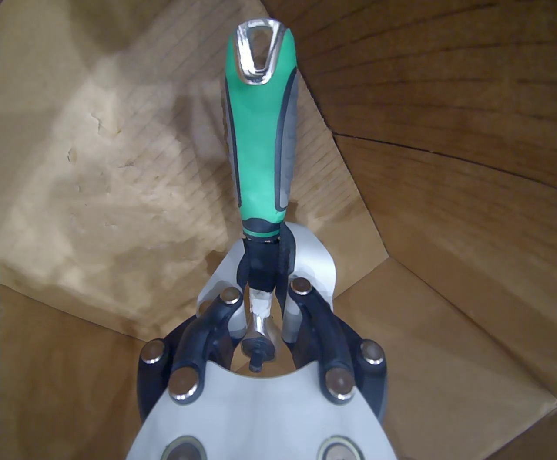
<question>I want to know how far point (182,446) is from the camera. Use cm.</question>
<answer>5.0cm.</answer>
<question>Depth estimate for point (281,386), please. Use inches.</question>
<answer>2.5in.</answer>
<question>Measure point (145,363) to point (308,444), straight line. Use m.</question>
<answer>0.058m.</answer>
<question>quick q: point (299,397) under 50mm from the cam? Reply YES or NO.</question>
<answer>NO.</answer>
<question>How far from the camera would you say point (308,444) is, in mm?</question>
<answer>52mm.</answer>
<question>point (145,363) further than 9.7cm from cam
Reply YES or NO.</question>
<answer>NO.</answer>
